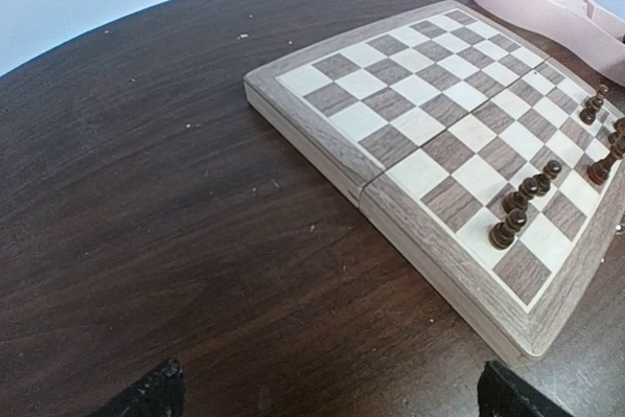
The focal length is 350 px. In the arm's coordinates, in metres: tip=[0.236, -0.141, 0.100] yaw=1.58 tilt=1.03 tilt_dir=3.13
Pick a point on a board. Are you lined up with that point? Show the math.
Board: at (425, 109)
Spot straight below the gripper: (328, 399)
Gap right in the image ~ 0.071 m
Gap up in the image ~ 0.189 m
Image right, in the arm's axes = (cos(yaw), sin(yaw)) = (cos(1.58), sin(1.58)) = (-0.009, 1.000)
Image up, in the arm's axes = (-sin(yaw), cos(yaw)) = (-1.000, -0.009)
Move = gap right * image right + gap up * image up = 0.071 * (-0.009, 1.000) + 0.189 * (-1.000, -0.009) = (-0.190, 0.069) m
Goal = tip + move = (0.236, -0.141) + (-0.190, 0.069) = (0.046, -0.072) m
Length of the move = sqrt((-0.190)**2 + 0.069**2) = 0.202 m
Lined up (within 0.02 m)? 0.202 >= 0.02, so no
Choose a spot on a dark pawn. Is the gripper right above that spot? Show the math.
Dark pawn: at (502, 234)
Spot straight below the gripper: (328, 399)
Gap right in the image ~ 0.098 m
Gap up in the image ~ 0.081 m
Image right, in the arm's axes = (cos(yaw), sin(yaw)) = (cos(1.58), sin(1.58)) = (-0.009, 1.000)
Image up, in the arm's axes = (-sin(yaw), cos(yaw)) = (-1.000, -0.009)
Move = gap right * image right + gap up * image up = 0.098 * (-0.009, 1.000) + 0.081 * (-1.000, -0.009) = (-0.082, 0.097) m
Goal = tip + move = (0.236, -0.141) + (-0.082, 0.097) = (0.154, -0.044) m
Length of the move = sqrt((-0.082)**2 + 0.097**2) = 0.127 m
Lined up (within 0.02 m)? 0.127 >= 0.02, so no
